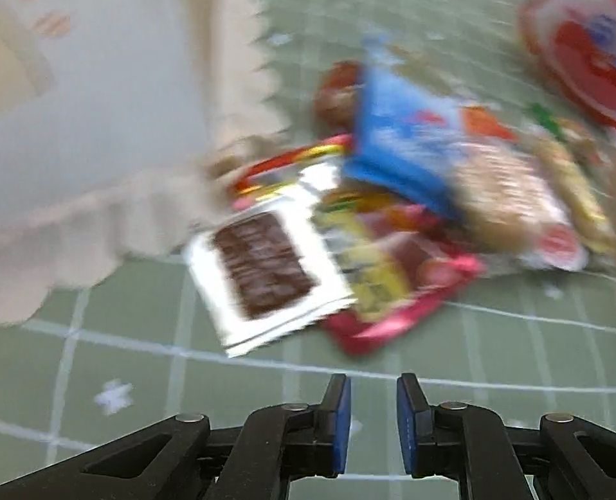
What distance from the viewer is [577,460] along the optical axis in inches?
2.72

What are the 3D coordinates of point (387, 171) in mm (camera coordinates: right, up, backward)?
(45, 46, -274)

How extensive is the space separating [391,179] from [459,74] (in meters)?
0.206

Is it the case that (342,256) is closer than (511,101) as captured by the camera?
Yes

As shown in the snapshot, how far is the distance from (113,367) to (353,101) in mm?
217

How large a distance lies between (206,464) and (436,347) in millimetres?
177

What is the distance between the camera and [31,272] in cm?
19.8

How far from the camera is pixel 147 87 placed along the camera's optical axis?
0.709 feet

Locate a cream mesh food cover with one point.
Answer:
(2, 102)

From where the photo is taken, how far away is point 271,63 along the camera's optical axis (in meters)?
0.336

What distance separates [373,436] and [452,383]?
0.176 feet

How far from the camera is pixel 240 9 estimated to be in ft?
1.194

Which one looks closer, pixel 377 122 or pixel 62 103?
pixel 62 103

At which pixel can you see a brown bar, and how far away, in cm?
(266, 269), 23.2 cm

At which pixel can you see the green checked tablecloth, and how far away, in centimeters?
[125,359], 19.4 centimeters

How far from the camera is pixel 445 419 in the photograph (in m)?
0.098

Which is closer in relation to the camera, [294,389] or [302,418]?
[302,418]

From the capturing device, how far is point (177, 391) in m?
0.193

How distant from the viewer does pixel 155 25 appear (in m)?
0.204

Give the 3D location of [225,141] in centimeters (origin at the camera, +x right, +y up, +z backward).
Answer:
(-4.8, 6.3, -27.1)
